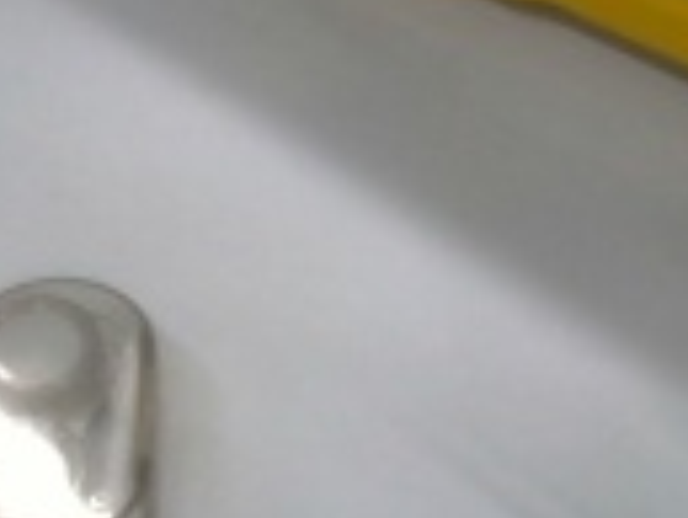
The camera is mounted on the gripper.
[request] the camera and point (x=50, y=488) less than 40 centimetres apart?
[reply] yes
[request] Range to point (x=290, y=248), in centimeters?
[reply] approx. 27.3 centimetres
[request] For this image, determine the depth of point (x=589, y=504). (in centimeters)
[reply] approx. 23.1 centimetres
